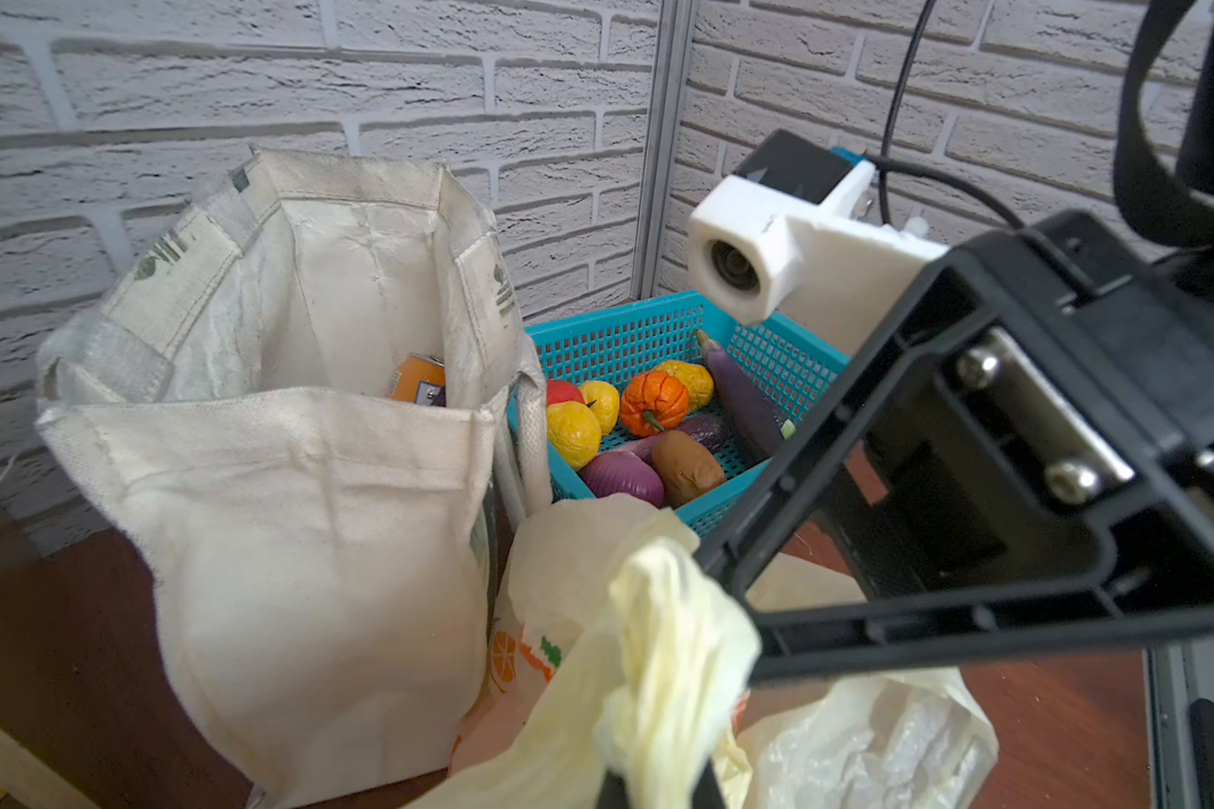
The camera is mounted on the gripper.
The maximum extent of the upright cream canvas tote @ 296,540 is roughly 310 millimeters.
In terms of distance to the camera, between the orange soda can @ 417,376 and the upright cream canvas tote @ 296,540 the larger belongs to the orange soda can.
